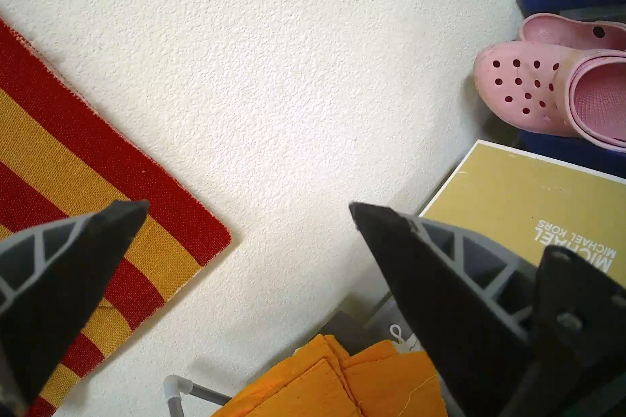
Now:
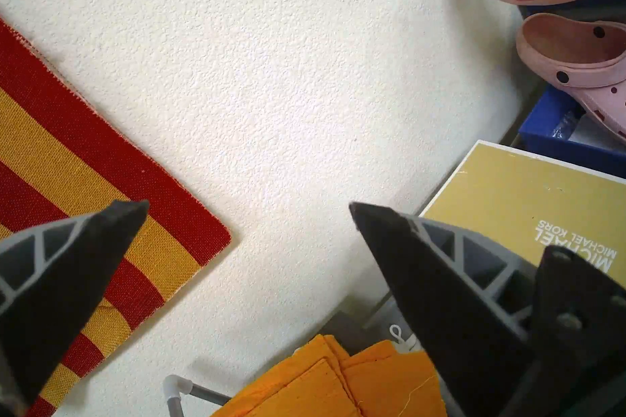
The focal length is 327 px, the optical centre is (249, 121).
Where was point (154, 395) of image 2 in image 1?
[154, 395]
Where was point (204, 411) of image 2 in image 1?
[204, 411]
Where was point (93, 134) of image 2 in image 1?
[94, 134]
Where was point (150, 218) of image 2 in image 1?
[150, 219]
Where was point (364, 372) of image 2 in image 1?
[365, 372]
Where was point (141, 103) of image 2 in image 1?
[141, 104]
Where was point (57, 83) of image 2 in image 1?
[57, 83]
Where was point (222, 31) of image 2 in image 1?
[222, 31]
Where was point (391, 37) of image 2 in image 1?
[390, 38]
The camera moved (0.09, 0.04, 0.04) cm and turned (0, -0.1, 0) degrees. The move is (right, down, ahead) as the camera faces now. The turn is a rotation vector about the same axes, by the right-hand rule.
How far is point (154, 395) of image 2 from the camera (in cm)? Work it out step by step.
Match in image 1: (154, 395)
Lens distortion: too large to triangulate
Depth by eye ≈ 36.6 cm
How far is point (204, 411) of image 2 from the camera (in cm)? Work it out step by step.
Match in image 1: (204, 411)
Lens distortion: too large to triangulate
Depth by eye ≈ 39.6 cm
